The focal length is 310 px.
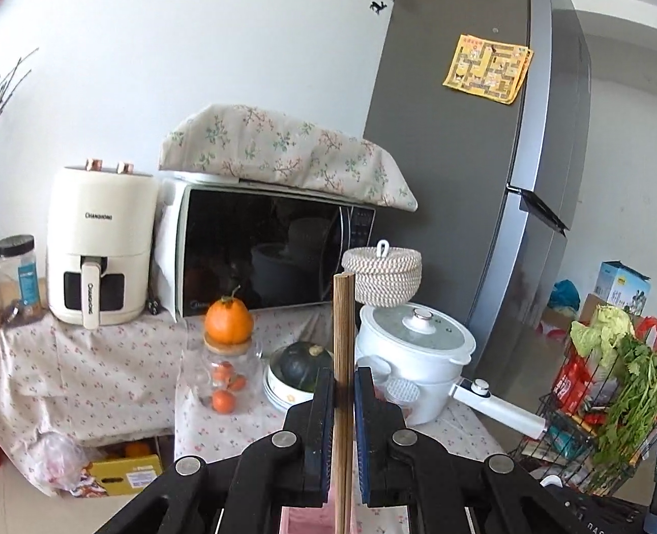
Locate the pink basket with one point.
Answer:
(303, 532)

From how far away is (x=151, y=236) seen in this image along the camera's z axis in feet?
1.881

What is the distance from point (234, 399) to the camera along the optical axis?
500mm

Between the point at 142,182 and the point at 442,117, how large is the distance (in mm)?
785

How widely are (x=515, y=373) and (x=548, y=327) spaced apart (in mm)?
1324

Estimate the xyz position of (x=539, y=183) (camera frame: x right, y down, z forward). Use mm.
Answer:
(515, -222, 626)

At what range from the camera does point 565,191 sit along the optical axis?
2.883 feet

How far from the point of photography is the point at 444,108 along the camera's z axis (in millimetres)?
786

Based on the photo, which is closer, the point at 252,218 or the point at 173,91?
the point at 252,218

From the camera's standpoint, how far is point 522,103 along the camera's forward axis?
0.602 meters

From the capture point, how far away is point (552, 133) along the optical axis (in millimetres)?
613

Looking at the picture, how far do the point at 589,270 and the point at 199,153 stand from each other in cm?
305.7

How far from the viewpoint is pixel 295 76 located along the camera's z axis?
0.839 m

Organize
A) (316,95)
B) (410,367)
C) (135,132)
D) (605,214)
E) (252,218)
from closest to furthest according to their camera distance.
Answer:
1. (410,367)
2. (252,218)
3. (135,132)
4. (316,95)
5. (605,214)

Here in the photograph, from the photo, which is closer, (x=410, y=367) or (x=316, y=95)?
(x=410, y=367)

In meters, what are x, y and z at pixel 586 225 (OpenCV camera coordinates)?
(2.359, -0.462, 2.137)

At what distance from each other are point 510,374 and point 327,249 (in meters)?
1.106

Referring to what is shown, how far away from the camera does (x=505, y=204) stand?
673 millimetres
